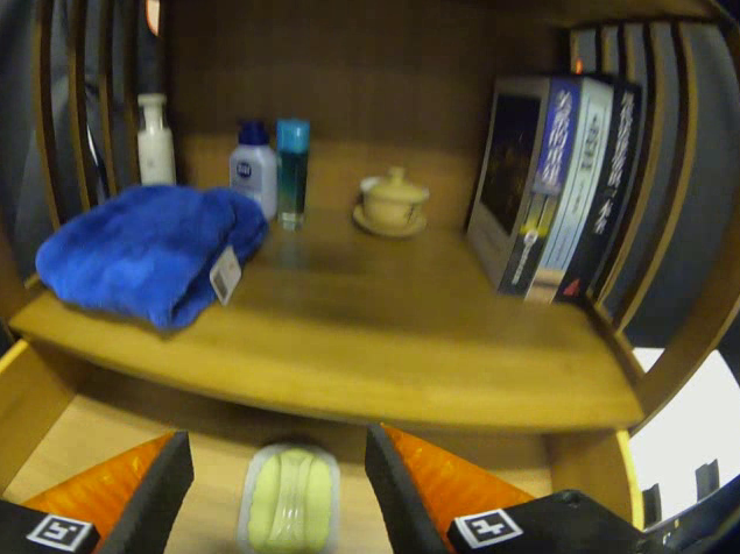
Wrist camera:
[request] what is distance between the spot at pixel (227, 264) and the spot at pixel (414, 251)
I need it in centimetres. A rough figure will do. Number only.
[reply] 22
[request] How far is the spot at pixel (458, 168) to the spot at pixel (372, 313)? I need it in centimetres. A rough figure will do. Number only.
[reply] 29
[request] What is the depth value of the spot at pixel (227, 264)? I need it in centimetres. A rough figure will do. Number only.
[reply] 31
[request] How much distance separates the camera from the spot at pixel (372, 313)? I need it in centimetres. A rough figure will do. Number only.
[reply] 32
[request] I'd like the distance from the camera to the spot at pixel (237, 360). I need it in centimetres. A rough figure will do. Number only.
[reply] 25
